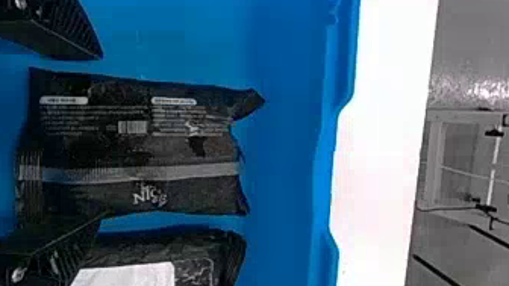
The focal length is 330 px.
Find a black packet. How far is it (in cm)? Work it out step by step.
Location: (129, 150)
Edge pixels: (19, 145), (236, 166)
Apparent size = √((236 - 19)² + (166 - 145)²) = 218 px
Physical size ≈ 12.6 cm
Distance from the camera = focal length · physical size / apparent size = 330 · 12.6 / 218 = 19.1 cm
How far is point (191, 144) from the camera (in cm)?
20.1
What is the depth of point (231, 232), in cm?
22.1
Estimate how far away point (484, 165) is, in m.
1.765
